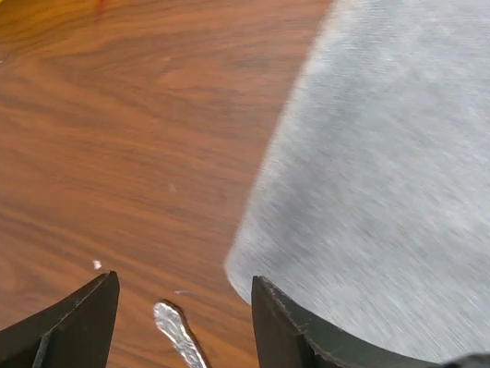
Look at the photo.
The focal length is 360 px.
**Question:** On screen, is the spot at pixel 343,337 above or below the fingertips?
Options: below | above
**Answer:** below

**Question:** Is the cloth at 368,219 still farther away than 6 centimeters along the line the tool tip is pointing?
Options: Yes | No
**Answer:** No

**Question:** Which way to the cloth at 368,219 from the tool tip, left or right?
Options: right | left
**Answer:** right

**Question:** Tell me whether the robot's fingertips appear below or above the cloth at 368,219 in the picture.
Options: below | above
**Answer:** below

